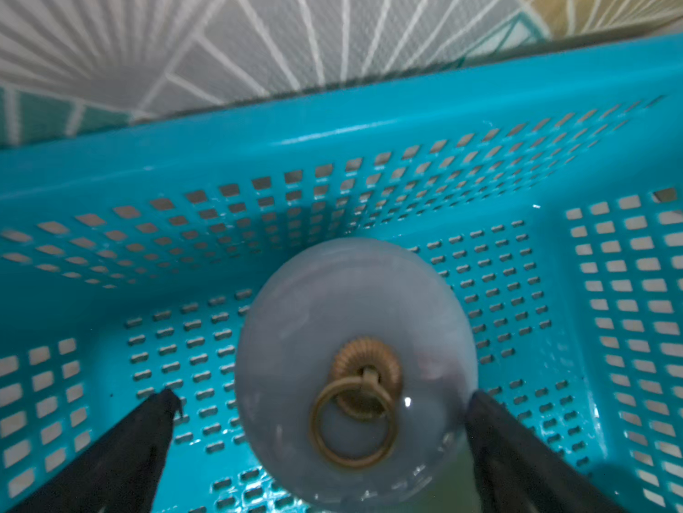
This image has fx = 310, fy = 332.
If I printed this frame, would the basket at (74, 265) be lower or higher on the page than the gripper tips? Higher.
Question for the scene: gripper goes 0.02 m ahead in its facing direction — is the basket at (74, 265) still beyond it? Yes.
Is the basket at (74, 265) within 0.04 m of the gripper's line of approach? No.
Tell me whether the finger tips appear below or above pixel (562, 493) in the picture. Above.
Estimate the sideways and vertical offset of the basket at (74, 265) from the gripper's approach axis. 0.091 m to the left / 0.025 m up.
